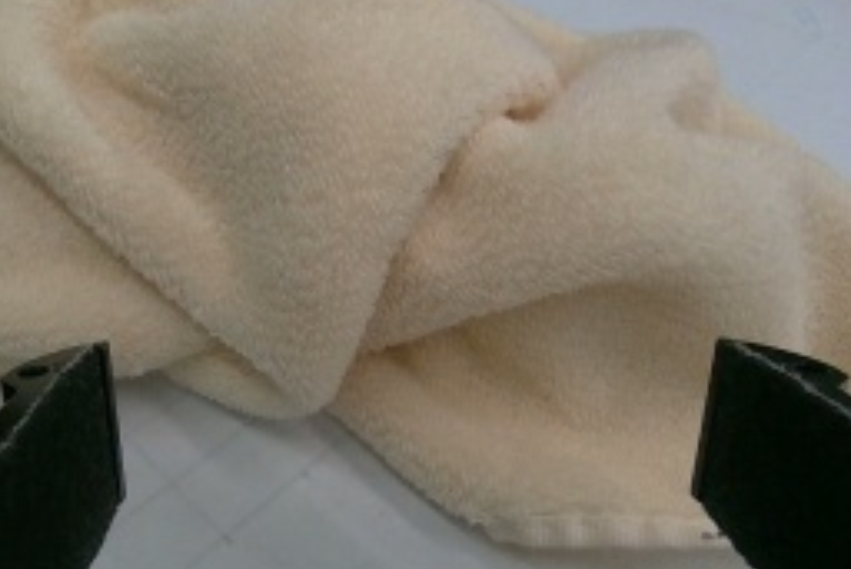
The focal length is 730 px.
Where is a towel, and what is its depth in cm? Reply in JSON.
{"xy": [377, 254], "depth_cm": 14.2}
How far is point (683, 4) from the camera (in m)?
0.348
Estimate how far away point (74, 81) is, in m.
0.166
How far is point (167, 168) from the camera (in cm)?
15.9
